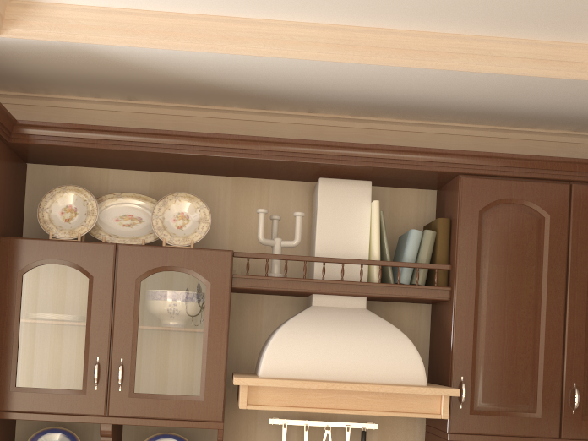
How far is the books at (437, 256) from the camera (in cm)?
283.2
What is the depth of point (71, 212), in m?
2.665
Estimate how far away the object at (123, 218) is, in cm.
276.6
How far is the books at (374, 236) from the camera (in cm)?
282.6
